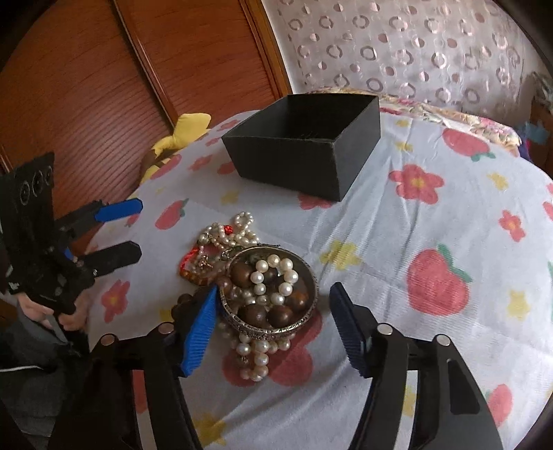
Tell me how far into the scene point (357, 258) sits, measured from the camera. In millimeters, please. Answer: 135 mm
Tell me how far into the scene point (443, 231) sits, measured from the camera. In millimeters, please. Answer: 123 mm
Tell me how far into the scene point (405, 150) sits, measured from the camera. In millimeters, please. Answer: 193 mm
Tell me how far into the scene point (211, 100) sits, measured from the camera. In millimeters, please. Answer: 849 mm
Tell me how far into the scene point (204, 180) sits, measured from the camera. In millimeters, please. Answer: 270 mm
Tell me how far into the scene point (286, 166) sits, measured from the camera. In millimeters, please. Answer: 176 mm
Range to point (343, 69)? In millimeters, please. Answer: 1483 mm
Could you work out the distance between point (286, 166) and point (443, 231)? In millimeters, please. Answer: 139 mm
